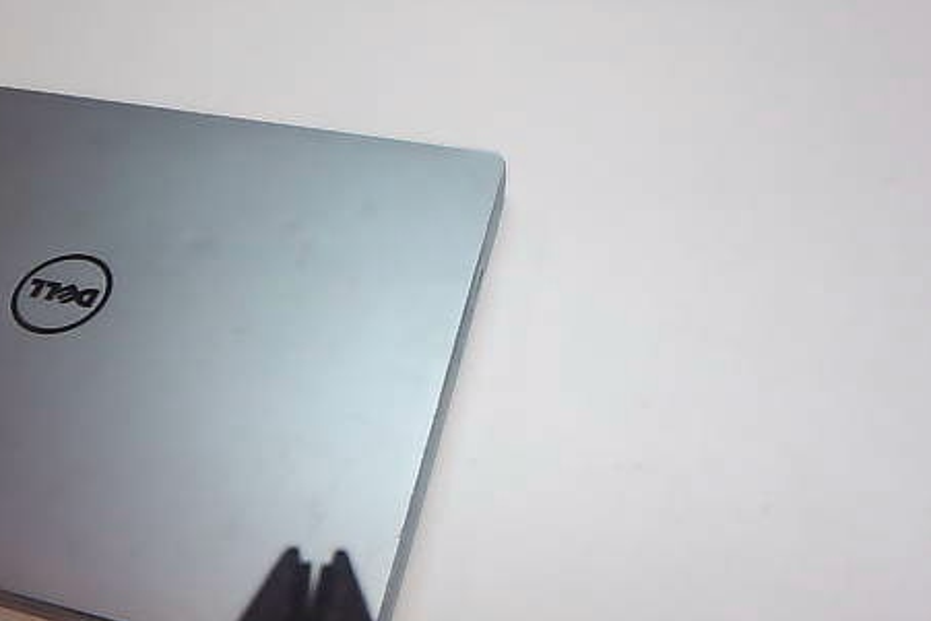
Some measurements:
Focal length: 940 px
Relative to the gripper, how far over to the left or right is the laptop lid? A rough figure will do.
9 centimetres left
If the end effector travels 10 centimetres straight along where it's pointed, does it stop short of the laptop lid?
yes
